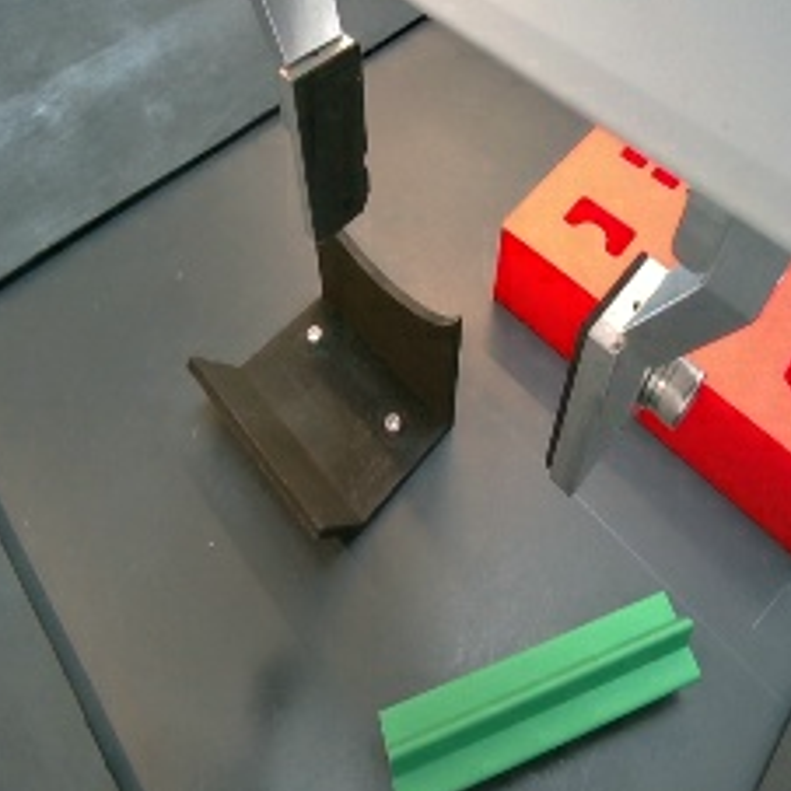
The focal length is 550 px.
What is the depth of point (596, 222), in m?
0.367
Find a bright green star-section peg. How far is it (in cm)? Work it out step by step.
Position in the image: (540, 705)
Opposite edges: (389, 765), (692, 635)
Apparent size = √((692 - 389)² + (765 - 635)²) = 330 px
Real size ≈ 14.9 cm
Distance from the camera = focal length · real size / apparent size = 550 · 14.9 / 330 = 24.8 cm
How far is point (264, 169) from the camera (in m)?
0.451
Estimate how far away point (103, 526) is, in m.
0.311
